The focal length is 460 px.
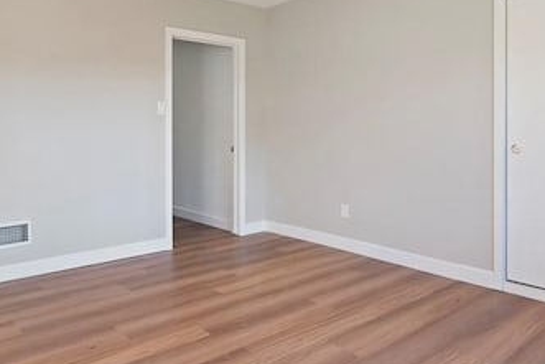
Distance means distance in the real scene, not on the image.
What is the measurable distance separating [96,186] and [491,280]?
9.94ft

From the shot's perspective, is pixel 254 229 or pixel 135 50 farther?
pixel 254 229

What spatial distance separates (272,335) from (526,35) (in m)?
2.48

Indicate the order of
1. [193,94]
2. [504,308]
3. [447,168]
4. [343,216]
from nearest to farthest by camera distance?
[504,308]
[447,168]
[343,216]
[193,94]

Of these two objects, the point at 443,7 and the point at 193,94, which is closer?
the point at 443,7

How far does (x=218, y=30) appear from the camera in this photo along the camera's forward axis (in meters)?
4.38

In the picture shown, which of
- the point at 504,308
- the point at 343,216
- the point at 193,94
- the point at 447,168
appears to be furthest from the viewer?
the point at 193,94

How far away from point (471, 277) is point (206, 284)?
1.88 m

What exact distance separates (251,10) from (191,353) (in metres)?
3.50

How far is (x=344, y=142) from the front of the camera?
4.22 metres

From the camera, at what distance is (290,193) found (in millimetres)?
4771

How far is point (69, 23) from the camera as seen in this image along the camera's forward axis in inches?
135

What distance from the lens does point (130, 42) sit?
379cm

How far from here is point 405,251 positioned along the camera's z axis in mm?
3832

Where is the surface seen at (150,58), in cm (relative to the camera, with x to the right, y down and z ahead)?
(-107, -109, 393)

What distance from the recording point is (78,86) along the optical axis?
3.53 meters

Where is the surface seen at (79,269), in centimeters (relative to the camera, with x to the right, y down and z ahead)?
(-151, 67, 360)

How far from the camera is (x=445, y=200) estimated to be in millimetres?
3551

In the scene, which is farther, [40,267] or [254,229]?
[254,229]

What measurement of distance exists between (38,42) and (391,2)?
2.77 metres

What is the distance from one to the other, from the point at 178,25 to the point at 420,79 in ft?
7.06

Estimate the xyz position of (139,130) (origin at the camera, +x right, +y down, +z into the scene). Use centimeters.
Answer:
(-116, -45, 393)

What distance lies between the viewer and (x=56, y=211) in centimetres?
352
